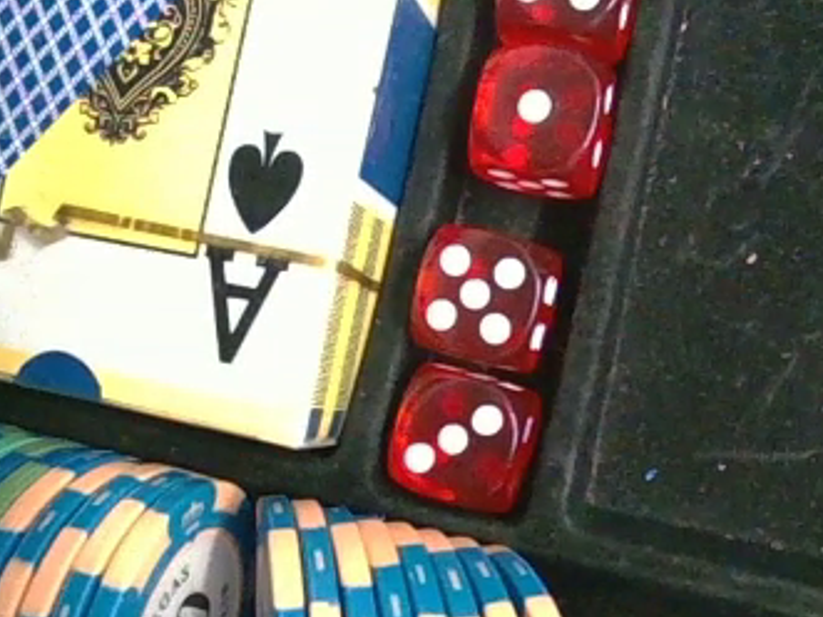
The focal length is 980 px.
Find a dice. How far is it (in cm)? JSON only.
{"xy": [463, 441], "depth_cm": 11.9}
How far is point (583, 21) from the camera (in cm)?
11.6
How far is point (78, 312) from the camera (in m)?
0.118
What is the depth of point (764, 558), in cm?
11.9
